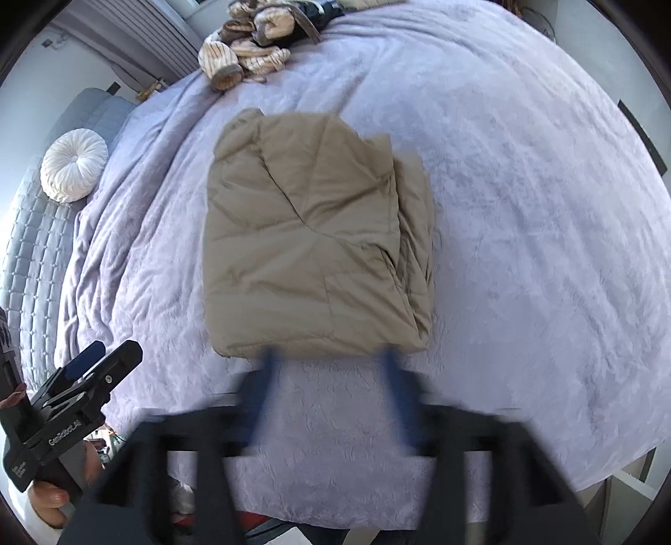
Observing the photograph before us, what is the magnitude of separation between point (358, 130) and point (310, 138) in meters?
0.185

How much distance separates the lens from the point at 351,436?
28.4 cm

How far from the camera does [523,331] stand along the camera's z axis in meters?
0.239

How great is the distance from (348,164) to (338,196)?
38 millimetres

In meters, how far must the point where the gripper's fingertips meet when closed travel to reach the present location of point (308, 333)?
0.111

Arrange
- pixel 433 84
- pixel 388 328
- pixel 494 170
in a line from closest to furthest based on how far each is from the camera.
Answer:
pixel 388 328 < pixel 494 170 < pixel 433 84

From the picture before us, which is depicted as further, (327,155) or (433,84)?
(433,84)

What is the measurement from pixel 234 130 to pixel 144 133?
0.843 metres

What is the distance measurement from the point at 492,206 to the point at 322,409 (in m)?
0.350

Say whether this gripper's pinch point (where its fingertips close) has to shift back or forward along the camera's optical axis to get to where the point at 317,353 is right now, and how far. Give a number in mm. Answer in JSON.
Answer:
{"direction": "forward", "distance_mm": 111}

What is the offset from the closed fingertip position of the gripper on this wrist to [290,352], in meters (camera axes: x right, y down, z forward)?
(-0.039, 0.030, 0.117)

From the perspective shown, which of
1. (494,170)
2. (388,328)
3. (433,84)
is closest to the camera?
(388,328)

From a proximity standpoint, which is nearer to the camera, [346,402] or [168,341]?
[346,402]

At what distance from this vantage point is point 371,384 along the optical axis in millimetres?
291

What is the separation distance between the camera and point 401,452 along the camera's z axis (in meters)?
0.257

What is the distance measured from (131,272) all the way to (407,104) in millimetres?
752

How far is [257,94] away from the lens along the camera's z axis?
53.5cm

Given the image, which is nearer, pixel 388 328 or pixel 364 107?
pixel 388 328

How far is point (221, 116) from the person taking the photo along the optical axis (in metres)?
0.571

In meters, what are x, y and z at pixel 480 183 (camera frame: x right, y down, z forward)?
(0.209, -0.139, 0.291)

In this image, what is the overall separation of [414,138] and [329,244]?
25.6cm

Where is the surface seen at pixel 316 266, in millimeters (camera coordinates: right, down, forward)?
(-12, -18, 244)

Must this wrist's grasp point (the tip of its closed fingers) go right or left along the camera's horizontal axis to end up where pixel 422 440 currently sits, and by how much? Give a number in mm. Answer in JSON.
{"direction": "right", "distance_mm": 28}

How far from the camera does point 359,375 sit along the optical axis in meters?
0.298

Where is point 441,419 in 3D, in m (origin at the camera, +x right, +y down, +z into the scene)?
(0.038, 0.045, 0.072)

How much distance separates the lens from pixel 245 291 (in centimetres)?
26.2

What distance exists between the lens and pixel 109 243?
0.536 metres
